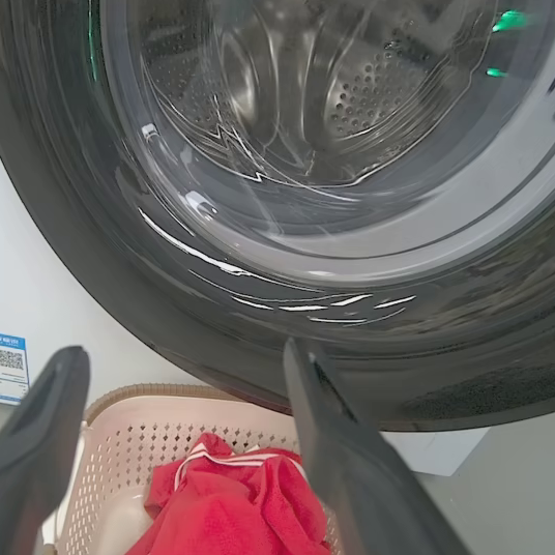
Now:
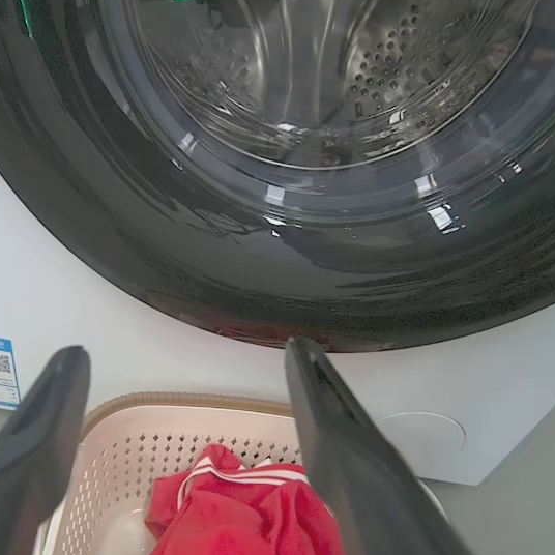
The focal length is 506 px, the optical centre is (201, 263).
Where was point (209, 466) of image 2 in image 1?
[204, 451]
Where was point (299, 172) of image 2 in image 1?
[282, 190]
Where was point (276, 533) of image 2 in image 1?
[262, 498]
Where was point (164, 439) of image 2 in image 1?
[162, 428]
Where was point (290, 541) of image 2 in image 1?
[273, 504]
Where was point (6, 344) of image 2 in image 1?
[20, 342]
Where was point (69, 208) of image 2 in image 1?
[84, 216]
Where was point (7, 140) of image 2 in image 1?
[34, 157]
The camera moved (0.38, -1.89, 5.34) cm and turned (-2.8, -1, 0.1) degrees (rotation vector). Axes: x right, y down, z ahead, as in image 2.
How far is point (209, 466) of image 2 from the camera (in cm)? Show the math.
Same point in image 1: (204, 451)
Lens distortion: small
With the camera's turn undone = (204, 451) rotated by (2.8, 1, -0.1) degrees = (213, 423)
Disparity in y = 423 - 466 = -43 px
Pixels from centre = 423 - 263 = 160 px
Depth = (focal length × move down - pixels from centre × move ahead) / disparity = (506 × (-1.89) - 160 × 5.34) / (-43) = (-956.34 - 854.4) / (-43) = -1810.74 / (-43) = 42.1 cm
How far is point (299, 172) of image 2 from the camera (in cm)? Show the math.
Same point in image 1: (282, 190)
Lens distortion: small
With the camera's turn undone = (282, 190) rotated by (2.8, 1, -0.1) degrees = (292, 164)
Disparity in y = 164 - 172 = -8 px, too small to triangulate
Estimated depth ≈ 34.3 cm
